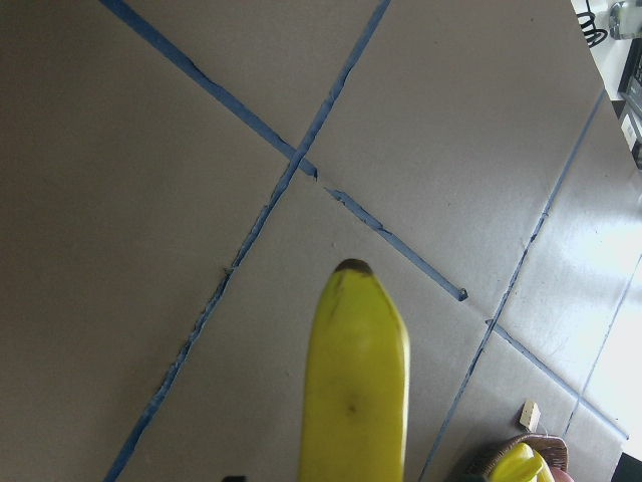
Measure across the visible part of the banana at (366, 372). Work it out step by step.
Physical size ≈ 2.9 cm
Endpoints: (306, 369), (407, 375)
Size in pixels = √((407 − 306)² + (375 − 369)²) = 101 px
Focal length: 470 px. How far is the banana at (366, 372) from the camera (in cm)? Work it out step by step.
Distance from the camera = focal length × physical size ÷ size in pixels = 470 × 2.9 ÷ 101 = 13.5 cm
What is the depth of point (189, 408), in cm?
37.3
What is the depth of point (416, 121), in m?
0.466
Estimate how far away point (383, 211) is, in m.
0.463
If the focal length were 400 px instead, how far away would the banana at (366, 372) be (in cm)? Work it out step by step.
Distance from the camera = focal length × physical size ÷ size in pixels = 400 × 2.9 ÷ 101 = 11.5 cm
